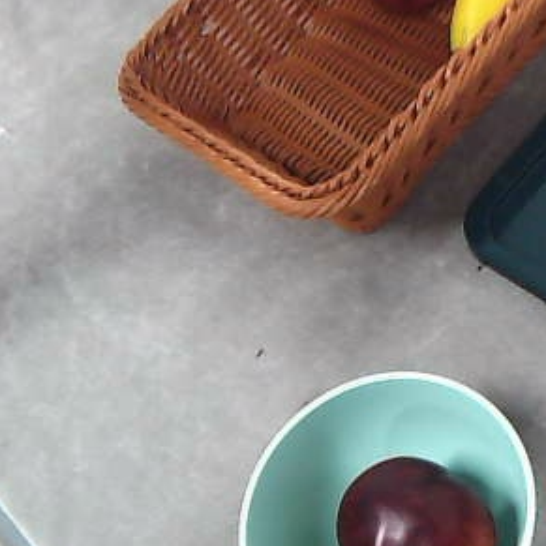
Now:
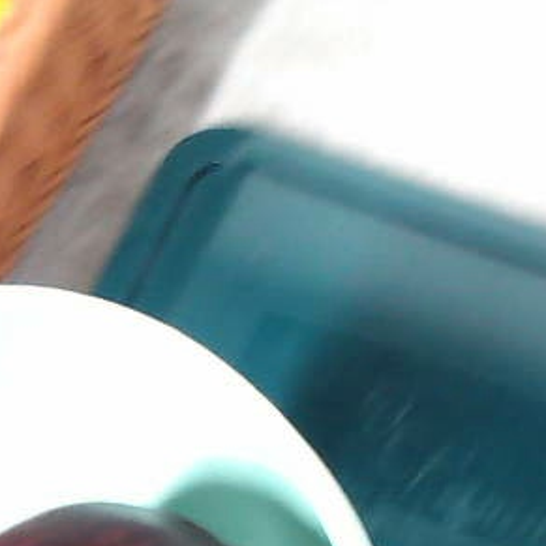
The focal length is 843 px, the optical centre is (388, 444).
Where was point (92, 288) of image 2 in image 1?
out of view
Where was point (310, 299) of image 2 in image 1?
out of view
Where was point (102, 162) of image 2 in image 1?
out of view
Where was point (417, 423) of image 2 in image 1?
out of view
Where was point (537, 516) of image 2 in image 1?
out of view
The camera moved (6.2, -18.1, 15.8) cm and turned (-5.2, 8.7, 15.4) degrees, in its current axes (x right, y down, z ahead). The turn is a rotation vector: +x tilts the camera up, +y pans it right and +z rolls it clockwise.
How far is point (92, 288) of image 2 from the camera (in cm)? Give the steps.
In image 1: out of view, so can't triangulate
Estimated depth: about 27.0 cm
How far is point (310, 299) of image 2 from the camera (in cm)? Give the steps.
In image 1: out of view, so can't triangulate
Estimated depth: about 24.9 cm
